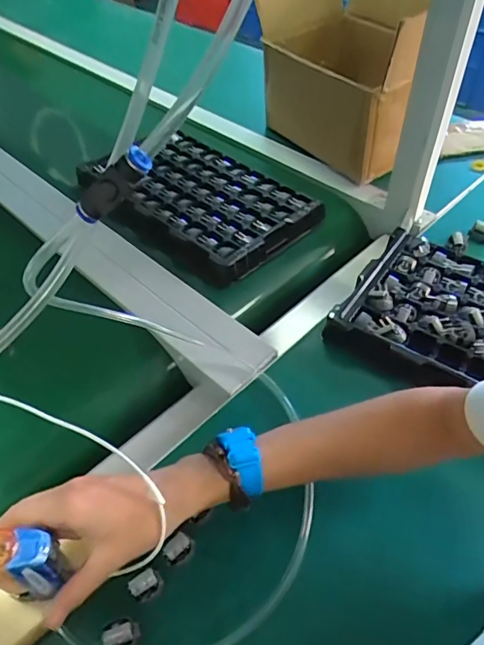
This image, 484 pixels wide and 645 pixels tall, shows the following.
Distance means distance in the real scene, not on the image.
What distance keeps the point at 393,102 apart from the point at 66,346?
1.717 feet

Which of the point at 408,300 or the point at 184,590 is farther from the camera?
the point at 408,300

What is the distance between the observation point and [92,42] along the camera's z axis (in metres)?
1.380

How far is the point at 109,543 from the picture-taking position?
0.361 m

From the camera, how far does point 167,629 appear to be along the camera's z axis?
0.394m

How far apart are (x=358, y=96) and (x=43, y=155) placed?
4.879 ft

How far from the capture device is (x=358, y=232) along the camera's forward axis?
2.501ft

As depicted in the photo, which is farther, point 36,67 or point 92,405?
point 36,67

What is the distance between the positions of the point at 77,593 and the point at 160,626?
0.260 ft

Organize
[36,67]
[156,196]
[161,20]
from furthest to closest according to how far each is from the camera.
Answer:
[36,67] > [156,196] > [161,20]

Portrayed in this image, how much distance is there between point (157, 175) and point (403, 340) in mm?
477

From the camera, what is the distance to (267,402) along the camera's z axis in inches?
20.97

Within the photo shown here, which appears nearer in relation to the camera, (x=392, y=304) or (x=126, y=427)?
(x=392, y=304)

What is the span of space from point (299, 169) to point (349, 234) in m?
0.148

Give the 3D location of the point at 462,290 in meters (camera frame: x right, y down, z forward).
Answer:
(0.262, -0.038, 0.591)

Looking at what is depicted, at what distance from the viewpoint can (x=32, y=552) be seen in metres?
0.338

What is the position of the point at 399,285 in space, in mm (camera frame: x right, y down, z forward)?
(191, -45, 604)

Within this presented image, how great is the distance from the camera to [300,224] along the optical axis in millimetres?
711

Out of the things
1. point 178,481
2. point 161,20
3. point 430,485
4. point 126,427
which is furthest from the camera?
point 126,427

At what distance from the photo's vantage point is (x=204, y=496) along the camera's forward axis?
15.07 inches

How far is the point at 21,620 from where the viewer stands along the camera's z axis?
38.7 centimetres

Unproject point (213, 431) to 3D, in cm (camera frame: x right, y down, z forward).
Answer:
(-3.0, 11.5, 52.7)

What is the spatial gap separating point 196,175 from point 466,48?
0.416 metres
